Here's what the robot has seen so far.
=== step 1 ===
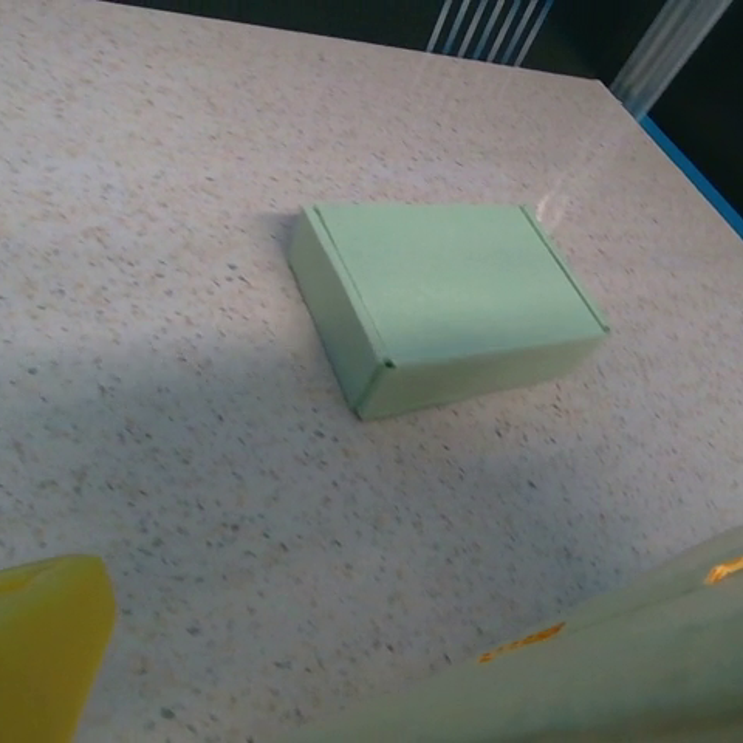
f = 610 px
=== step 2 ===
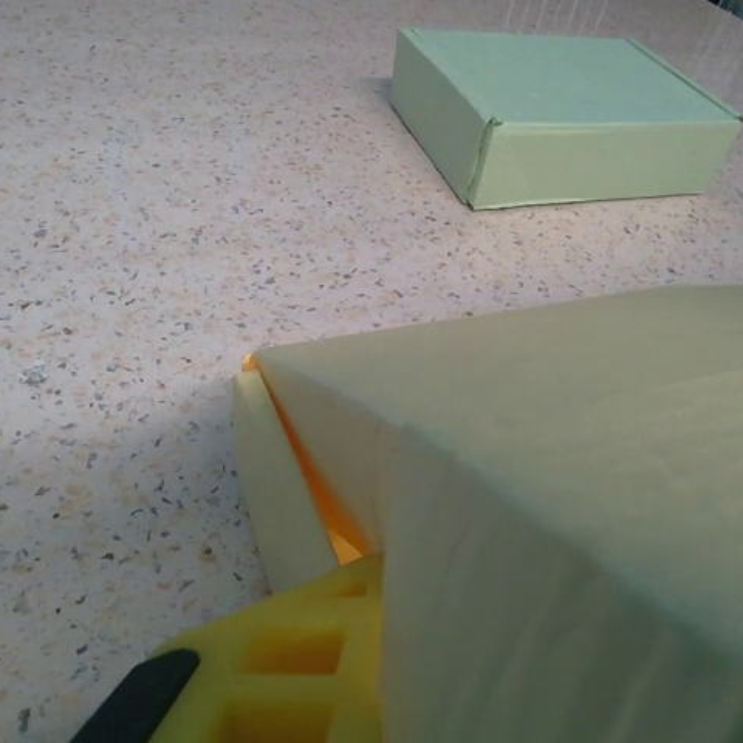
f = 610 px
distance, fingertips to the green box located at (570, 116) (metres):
0.241
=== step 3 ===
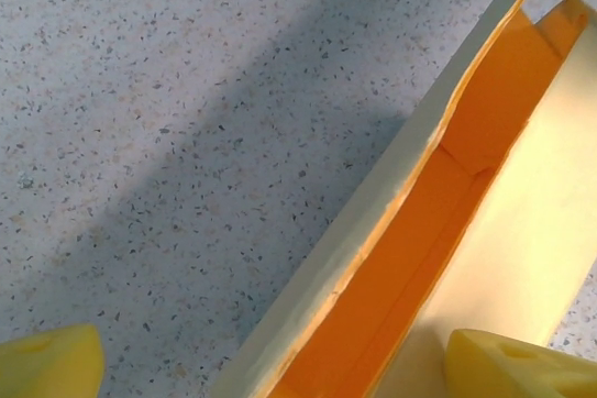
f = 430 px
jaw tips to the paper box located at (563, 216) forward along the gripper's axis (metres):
0.025
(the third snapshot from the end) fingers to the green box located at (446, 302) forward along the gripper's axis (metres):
0.216
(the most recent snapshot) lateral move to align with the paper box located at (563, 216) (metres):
0.072 right
